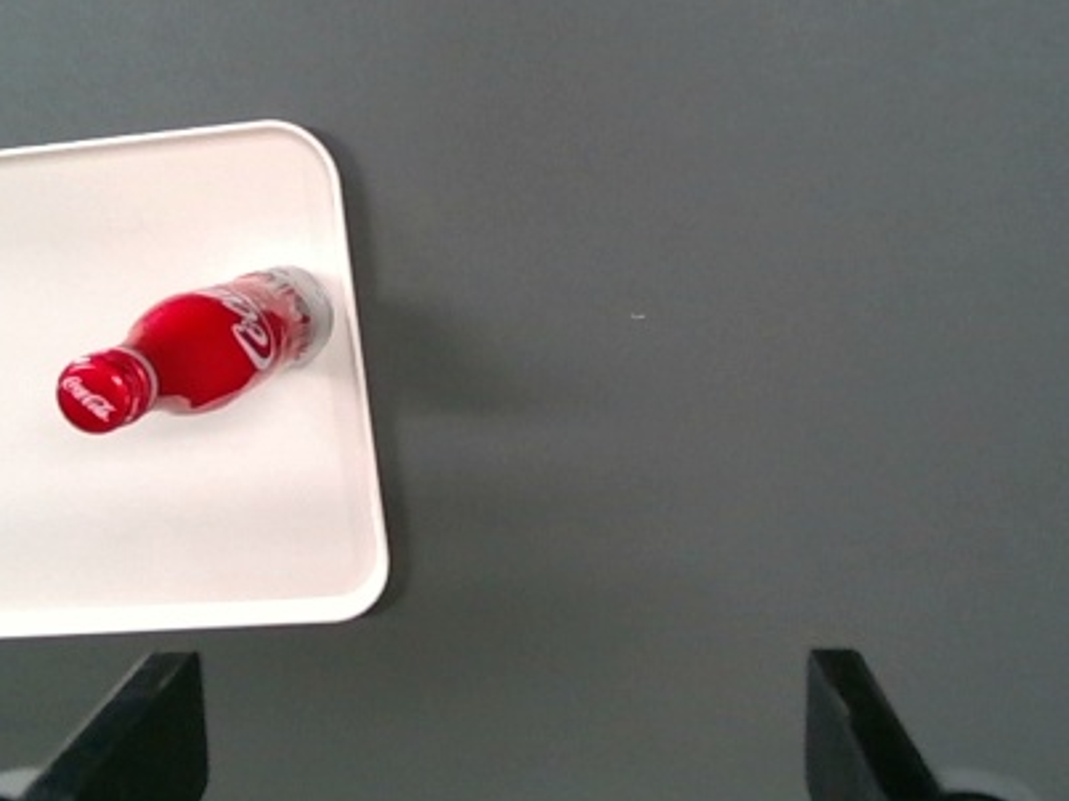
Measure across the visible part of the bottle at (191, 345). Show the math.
Real span: about 4.9 cm
Edge pixels: (177, 295), (210, 407)
Span in pixels = sqrt((210 - 177)^2 + (407 - 295)^2) = 117 px
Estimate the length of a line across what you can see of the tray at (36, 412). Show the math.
Real span: about 26.8 cm
Edge pixels: (8, 152), (60, 632)
Span in pixels = sqrt((60 - 8)^2 + (632 - 152)^2) = 483 px
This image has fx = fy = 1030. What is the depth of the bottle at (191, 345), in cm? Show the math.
Depth = focal length * real span / span in pixels = 1030 * 4.9 / 117 = 43.1 cm
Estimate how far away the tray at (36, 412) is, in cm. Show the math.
Depth = focal length * real span / span in pixels = 1030 * 26.8 / 483 = 57.2 cm
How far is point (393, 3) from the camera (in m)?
0.511
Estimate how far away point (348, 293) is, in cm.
52.9
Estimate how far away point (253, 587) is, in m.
0.561
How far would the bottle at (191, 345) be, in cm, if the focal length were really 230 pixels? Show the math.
Depth = focal length * real span / span in pixels = 230 * 4.9 / 117 = 9.6 cm
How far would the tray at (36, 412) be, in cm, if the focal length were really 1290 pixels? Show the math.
Depth = focal length * real span / span in pixels = 1290 * 26.8 / 483 = 71.6 cm
